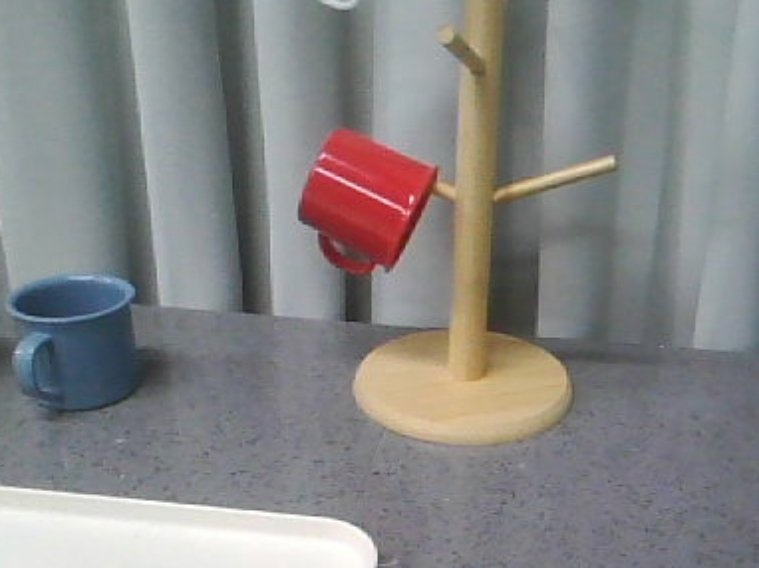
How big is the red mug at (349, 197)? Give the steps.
Real size ≈ 7.0 cm
Edges: (309, 177), (412, 229)
Size in the image = sqrt((412 - 309)^2 + (229 - 177)^2) = 115 px
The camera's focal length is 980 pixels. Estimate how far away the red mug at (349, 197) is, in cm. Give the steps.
Distance from the camera = focal length * real size / size in the image = 980 * 7.0 / 115 = 59.7 cm
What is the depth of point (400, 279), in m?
0.77
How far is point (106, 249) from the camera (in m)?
0.79
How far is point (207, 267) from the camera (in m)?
0.78
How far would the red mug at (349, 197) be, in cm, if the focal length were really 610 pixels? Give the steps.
Distance from the camera = focal length * real size / size in the image = 610 * 7.0 / 115 = 37.1 cm
